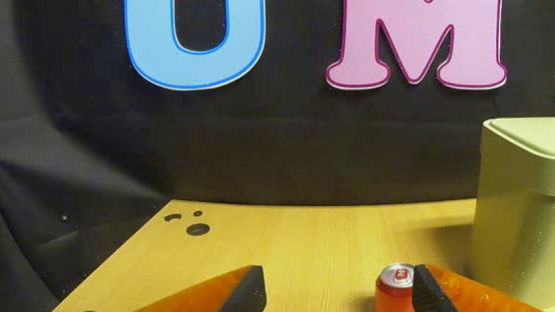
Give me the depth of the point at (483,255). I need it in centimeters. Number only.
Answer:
39.0
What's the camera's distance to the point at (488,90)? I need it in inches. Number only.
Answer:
20.1
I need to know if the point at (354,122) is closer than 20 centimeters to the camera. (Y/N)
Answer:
N.
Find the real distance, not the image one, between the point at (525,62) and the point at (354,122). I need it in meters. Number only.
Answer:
0.383
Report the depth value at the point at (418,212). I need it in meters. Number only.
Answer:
0.666
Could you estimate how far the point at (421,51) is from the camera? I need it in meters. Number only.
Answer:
0.504
